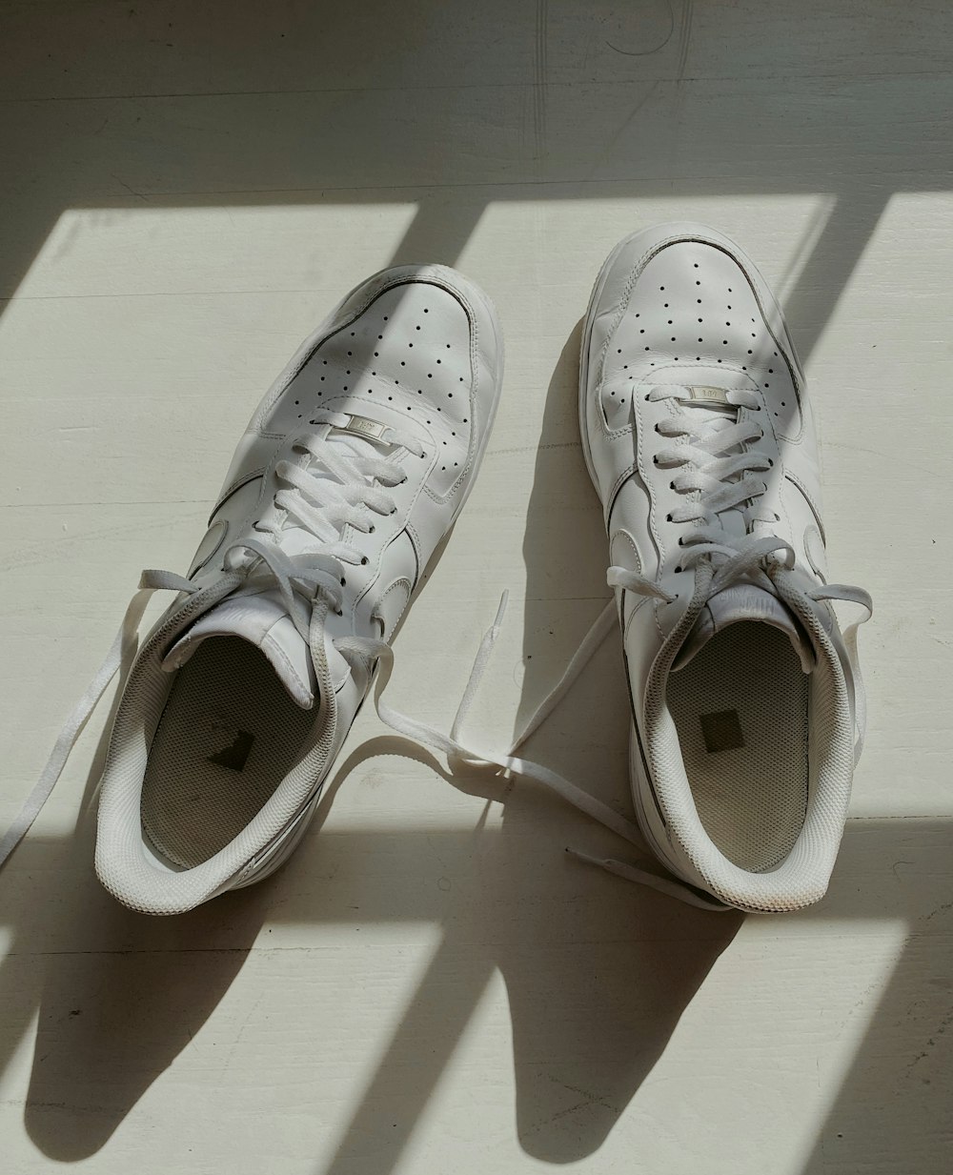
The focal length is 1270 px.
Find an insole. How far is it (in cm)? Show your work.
Pixel: (746, 741)
Endpoints: (735, 624), (756, 871)
Size in the image = √((756 - 735)² + (871 - 624)²) = 248 px
Actual size ≈ 10.4 cm
Distance from the camera = focal length × actual size / size in the image = 1270 × 10.4 / 248 = 53.3 cm
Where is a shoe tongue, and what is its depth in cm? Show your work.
Pixel: (258, 634)
Endpoints: (197, 619), (313, 665)
Size in the image = √((313 - 197)² + (665 - 619)²) = 125 px
Actual size ≈ 4.9 cm
Distance from the camera = focal length × actual size / size in the image = 1270 × 4.9 / 125 = 49.8 cm
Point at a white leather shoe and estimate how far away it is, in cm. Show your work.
Pixel: (717, 573)
Endpoints: (670, 225), (769, 906)
Size in the image = √((769 - 670)² + (906 - 225)²) = 688 px
Actual size ≈ 29.4 cm
Distance from the camera = focal length × actual size / size in the image = 1270 × 29.4 / 688 = 54.3 cm
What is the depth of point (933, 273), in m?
0.634
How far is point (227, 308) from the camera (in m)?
0.643
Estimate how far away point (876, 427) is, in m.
0.613
